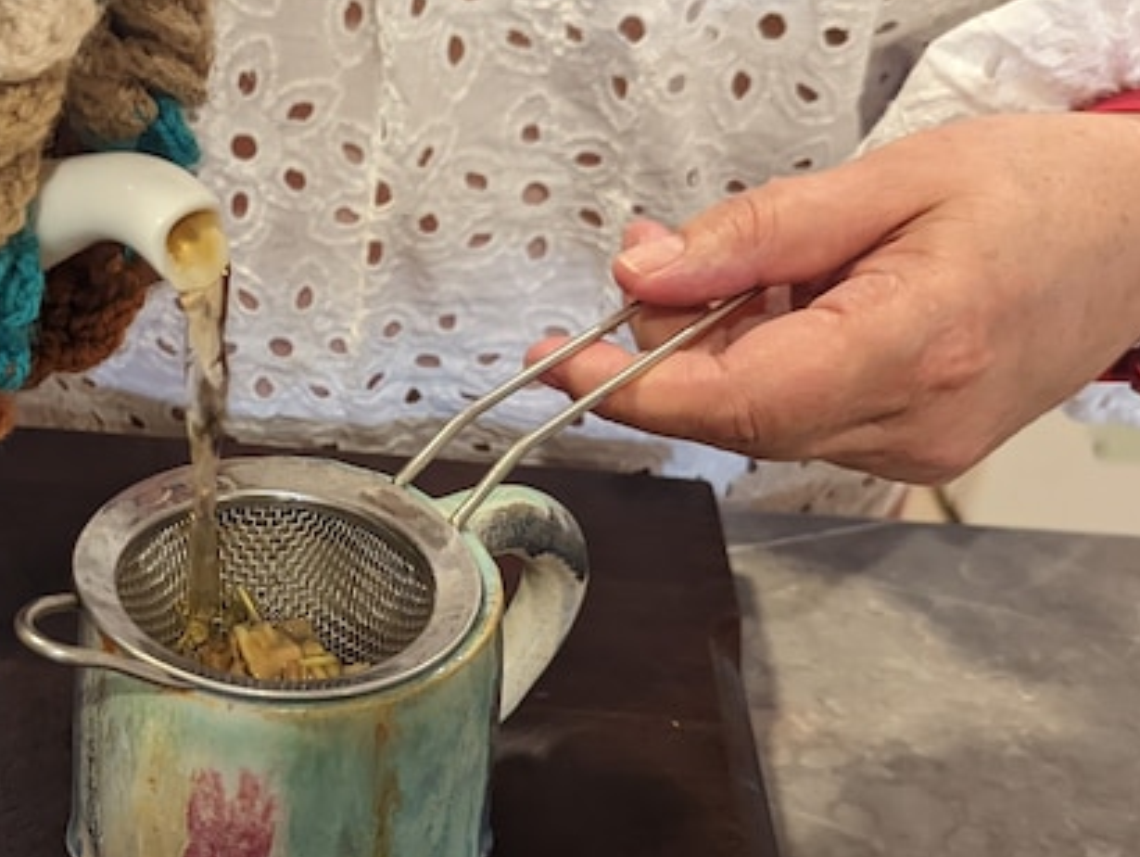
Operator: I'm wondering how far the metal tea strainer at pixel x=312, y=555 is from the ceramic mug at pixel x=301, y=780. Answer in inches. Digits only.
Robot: 2.7
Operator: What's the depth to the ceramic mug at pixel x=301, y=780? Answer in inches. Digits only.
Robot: 18.2
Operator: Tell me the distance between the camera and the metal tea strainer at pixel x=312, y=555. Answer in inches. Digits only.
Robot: 20.5
